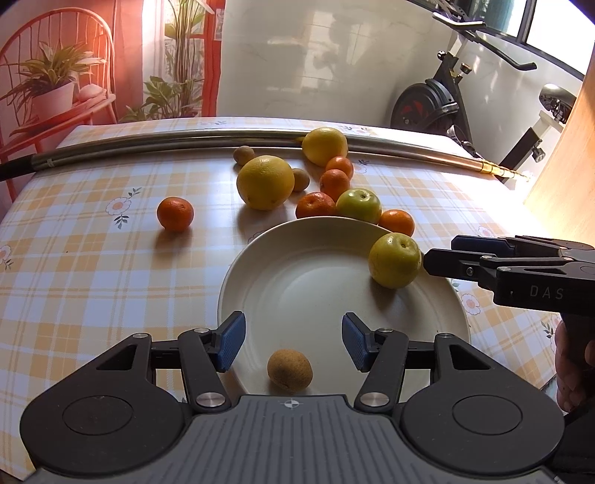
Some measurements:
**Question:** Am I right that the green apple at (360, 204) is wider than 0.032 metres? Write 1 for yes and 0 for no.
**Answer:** 1

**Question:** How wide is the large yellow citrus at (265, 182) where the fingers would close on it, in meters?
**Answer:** ~0.057 metres.

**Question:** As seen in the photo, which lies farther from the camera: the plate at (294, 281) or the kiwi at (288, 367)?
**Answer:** The plate.

